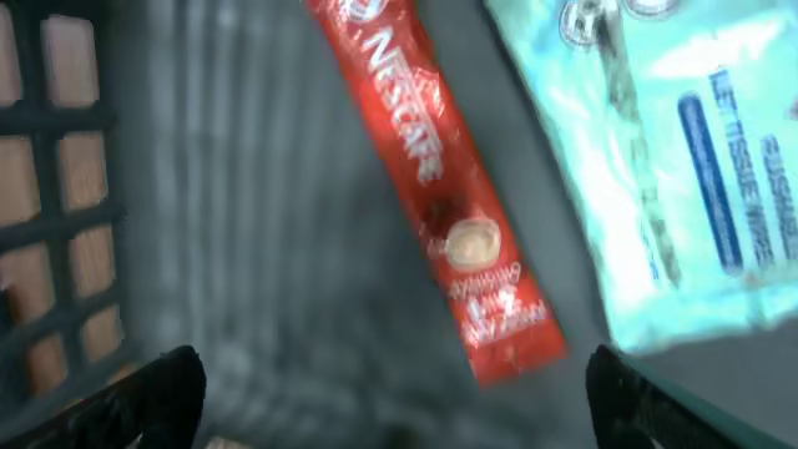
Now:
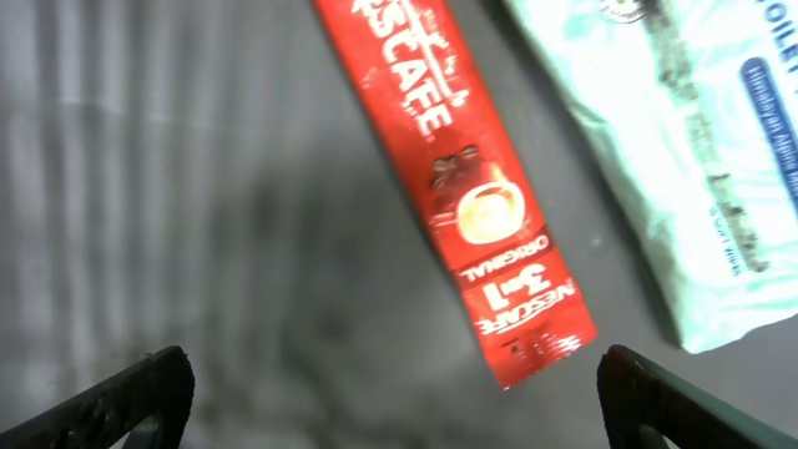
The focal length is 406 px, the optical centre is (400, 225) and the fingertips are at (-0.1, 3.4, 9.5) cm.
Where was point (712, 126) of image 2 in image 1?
[650, 150]
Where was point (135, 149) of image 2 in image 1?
[233, 162]
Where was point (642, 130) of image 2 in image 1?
[594, 142]
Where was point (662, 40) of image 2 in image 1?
[612, 67]
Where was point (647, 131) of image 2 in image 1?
[598, 143]
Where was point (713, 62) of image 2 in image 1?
[656, 93]
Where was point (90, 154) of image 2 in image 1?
[204, 166]
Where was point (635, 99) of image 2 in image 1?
[588, 114]
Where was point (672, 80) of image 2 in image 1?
[619, 103]
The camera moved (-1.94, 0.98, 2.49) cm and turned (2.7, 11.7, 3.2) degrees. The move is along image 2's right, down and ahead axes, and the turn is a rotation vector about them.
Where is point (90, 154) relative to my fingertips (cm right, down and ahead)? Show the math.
In image 1: (204, 166)
Lens distortion: small
Corrected for the turn = (204, 166) rotated by (-2.7, -11.7, -3.2) degrees = (87, 194)
Shift in y = 194 - 154 = 40 px
Pixels from centre = 194 - 225 = -31 px
Depth = (focal length * move down - pixels from centre * move ahead) / shift = (406 * 0.98 - (-31) * 2.49) / 40 = (397.88 - (-77.19)) / 40 = 475.07 / 40 = 11.9 cm
Right of the camera = (x - centre x) * depth / focal length = (90 - 400) * 11.9 / 406 = -9.1 cm
Down from the camera = (y - centre y) * depth / focal length = (154 - 225) * 11.9 / 406 = -2.1 cm
From the fingertips = (right, down, depth) - fingertips = (-9.1, -2.1, 11.9) - (-0.1, 3.4, 9.5) = (-9.0, -5.5, 2.4) cm
Between the fingers? no
